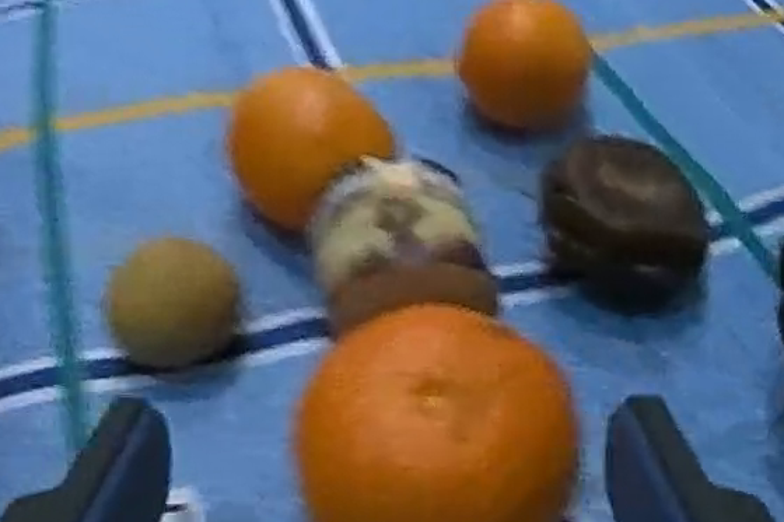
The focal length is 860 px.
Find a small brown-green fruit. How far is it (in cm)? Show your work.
Position in the image: (174, 297)
Opposite edges: (107, 304), (240, 304)
Size in pixels = 240 − 107 = 133 px
Real size ≈ 2.6 cm
Distance from the camera = focal length × real size ÷ size in pixels = 860 × 2.6 ÷ 133 = 16.8 cm
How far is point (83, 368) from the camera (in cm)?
16.4
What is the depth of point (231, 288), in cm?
16.6
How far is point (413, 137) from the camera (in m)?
0.21
